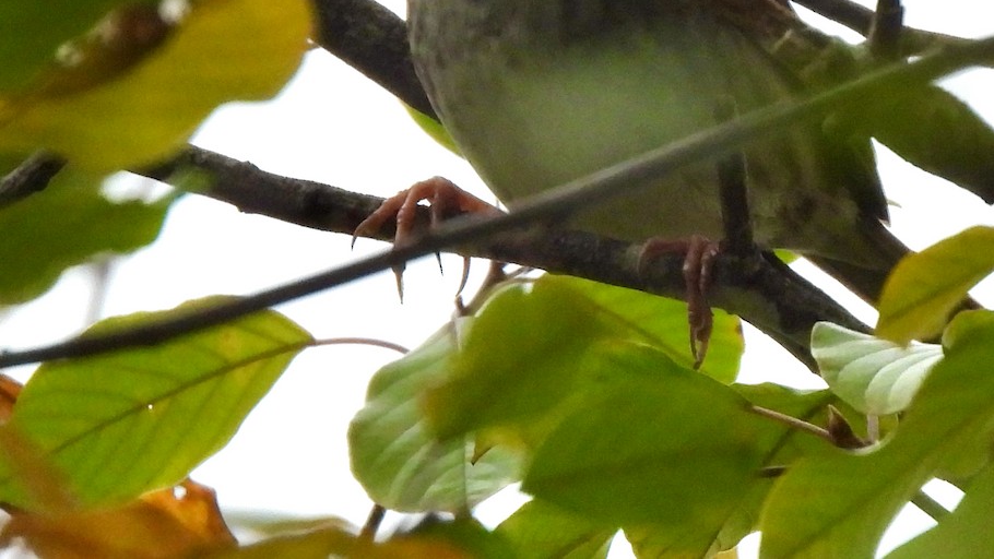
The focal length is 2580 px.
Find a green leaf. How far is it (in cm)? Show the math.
Pixel: (549, 352)
Endpoints: (426, 394), (730, 318)
Apparent span = sqrt((730 - 426)**2 + (394 - 318)**2) = 313 px
Physical span ~ 6.4 cm
Distance = focal length * physical span / apparent span = 2580 * 6.4 / 313 = 52.8 cm
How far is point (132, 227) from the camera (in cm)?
46.8
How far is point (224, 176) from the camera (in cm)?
74.0
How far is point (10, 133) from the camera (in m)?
0.443
